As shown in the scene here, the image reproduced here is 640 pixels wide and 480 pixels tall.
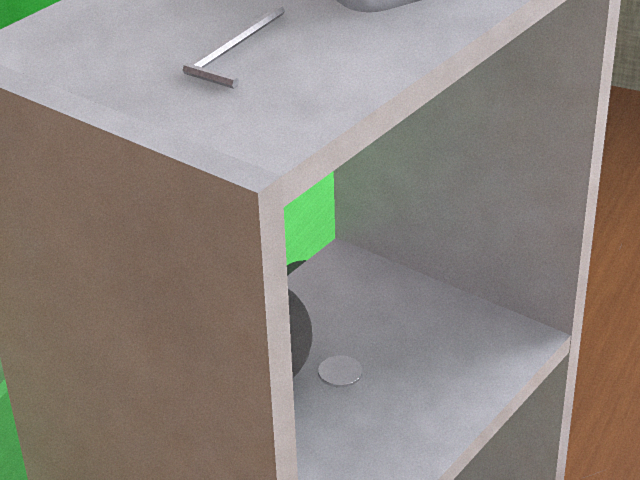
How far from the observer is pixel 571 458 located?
921 millimetres

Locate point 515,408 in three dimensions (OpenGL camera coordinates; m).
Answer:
(0.099, -0.085, -0.644)

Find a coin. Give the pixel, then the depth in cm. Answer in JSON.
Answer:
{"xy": [340, 371], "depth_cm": 65.3}

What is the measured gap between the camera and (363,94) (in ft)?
1.451

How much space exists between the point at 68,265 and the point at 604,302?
2.213 ft

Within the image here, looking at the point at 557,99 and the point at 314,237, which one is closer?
the point at 557,99

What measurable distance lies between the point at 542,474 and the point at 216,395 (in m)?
0.335

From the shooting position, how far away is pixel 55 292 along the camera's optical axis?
1.635 feet

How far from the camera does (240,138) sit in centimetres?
42.0

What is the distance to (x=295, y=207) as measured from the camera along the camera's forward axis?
94.3 cm

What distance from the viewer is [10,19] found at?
120.7 centimetres

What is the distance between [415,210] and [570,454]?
310 mm

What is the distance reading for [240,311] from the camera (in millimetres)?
428

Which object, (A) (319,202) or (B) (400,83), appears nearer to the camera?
(B) (400,83)

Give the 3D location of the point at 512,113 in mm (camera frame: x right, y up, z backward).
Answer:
(95, 62, -627)

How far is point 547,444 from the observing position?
72.6 cm

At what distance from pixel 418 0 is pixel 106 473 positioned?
238 mm
